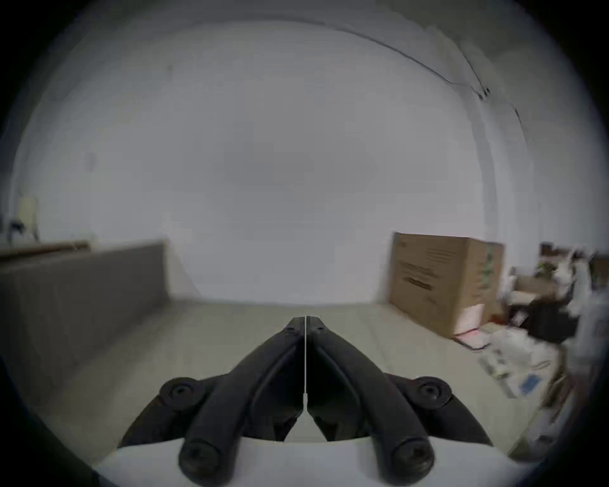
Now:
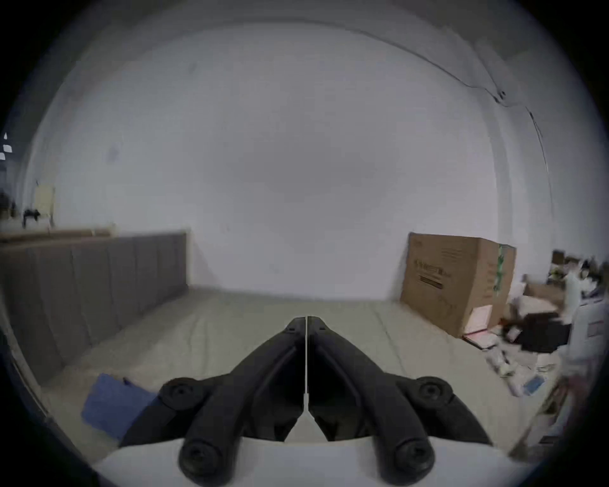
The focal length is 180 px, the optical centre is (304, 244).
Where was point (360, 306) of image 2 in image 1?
[346, 310]
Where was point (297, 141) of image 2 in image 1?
[275, 143]
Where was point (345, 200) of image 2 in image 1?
[327, 203]
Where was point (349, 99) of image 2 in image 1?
[330, 98]
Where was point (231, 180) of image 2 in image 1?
[208, 186]
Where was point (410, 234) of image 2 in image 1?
[395, 234]
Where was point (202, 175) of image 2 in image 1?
[179, 182]
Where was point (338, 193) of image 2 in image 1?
[319, 195]
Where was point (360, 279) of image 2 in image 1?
[345, 282]
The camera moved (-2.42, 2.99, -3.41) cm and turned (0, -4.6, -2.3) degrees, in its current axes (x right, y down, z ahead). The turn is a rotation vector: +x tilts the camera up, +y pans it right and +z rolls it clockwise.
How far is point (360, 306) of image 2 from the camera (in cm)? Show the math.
In image 1: (346, 310)
Lens distortion: small
Without the rotation = (346, 310) rotated by (0, 4.6, 2.3) degrees = (359, 313)
Disparity in y = 313 - 306 = 7 px, too small to triangulate
Depth ≈ 105.3 cm
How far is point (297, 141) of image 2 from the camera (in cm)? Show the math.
In image 1: (275, 143)
Lens distortion: too large to triangulate
Depth ≈ 105.9 cm
